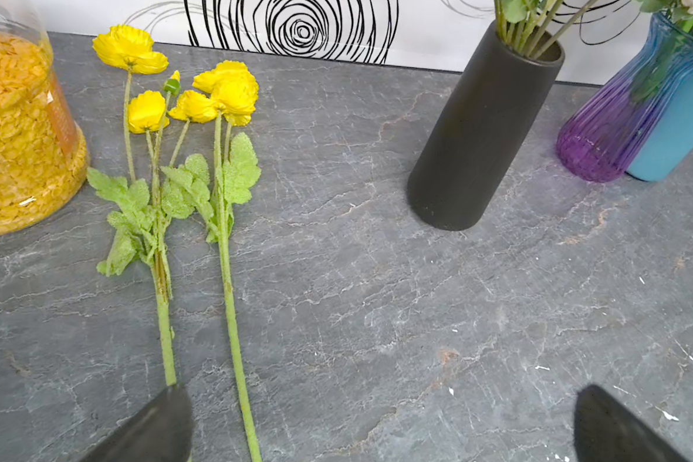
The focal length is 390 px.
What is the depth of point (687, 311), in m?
0.481
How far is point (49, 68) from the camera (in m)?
0.309
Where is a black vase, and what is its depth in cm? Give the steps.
Location: (496, 100)
Edges: (443, 108), (519, 147)
Size in the image = √((519 - 443)² + (147 - 108)²) = 85 px
Physical size ≈ 8.1 cm
Depth = focal length · physical size / size in the image = 390 · 8.1 / 85 = 37.2 cm
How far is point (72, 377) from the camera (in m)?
0.287
